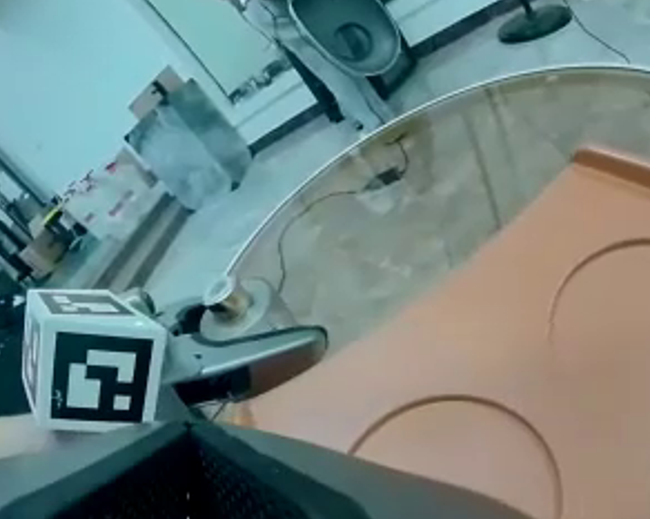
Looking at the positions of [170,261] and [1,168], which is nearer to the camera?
[170,261]

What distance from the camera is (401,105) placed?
1821 millimetres

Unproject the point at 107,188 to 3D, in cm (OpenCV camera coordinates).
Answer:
(-181.0, -64.0, 241.8)

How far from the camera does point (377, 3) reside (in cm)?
119.0

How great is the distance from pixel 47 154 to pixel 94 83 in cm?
125.7

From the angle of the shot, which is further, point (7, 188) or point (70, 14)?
point (7, 188)

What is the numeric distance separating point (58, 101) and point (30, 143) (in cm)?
87.0

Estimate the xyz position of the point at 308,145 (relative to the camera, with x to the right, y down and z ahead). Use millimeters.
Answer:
(-83, -735, 2181)

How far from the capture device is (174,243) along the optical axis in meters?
2.243

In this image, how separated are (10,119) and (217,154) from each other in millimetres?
2841

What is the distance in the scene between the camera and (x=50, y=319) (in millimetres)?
122

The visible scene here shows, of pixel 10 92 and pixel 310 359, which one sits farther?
pixel 10 92

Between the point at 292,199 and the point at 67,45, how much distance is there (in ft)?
10.377

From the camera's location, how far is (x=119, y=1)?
1.882 m

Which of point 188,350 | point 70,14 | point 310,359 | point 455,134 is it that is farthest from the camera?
point 70,14

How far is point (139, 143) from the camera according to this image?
84.14 inches

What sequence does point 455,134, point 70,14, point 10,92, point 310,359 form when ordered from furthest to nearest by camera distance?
point 10,92 → point 70,14 → point 455,134 → point 310,359

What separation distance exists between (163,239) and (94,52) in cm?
183.6

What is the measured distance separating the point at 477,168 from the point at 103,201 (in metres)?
2.752

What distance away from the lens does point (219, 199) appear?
2433 millimetres

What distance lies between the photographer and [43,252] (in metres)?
3.243

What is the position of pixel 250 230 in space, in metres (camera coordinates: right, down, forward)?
(-0.381, -0.153, 1.736)

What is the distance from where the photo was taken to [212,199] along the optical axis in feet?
8.023
